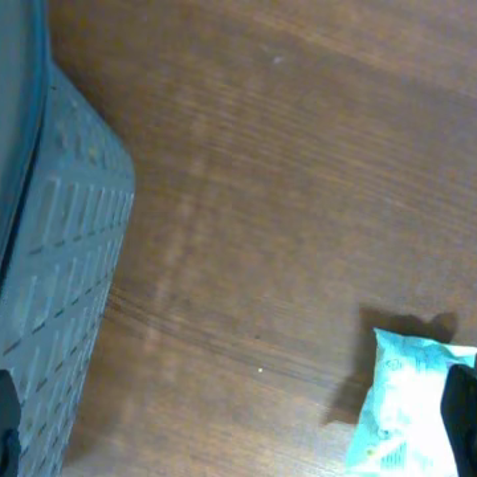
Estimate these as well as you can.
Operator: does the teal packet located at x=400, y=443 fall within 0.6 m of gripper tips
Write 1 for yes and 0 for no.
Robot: 1
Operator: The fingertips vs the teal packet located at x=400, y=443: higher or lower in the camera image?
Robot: higher
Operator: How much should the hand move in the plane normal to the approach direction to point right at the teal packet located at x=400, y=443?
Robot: 0.130 m to the right / 0.218 m down
